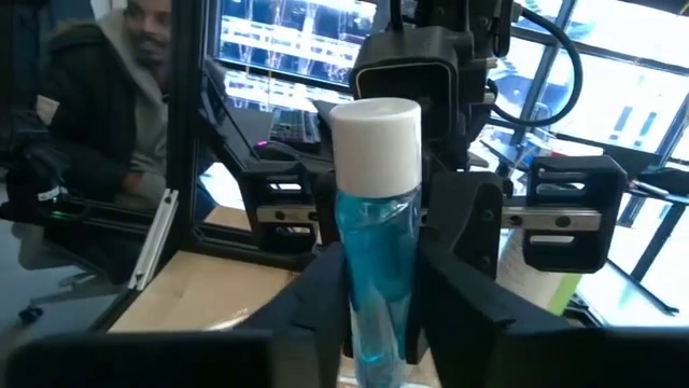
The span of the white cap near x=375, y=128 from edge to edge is 2.1 cm.
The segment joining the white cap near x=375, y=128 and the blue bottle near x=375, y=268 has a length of 3.7 cm.
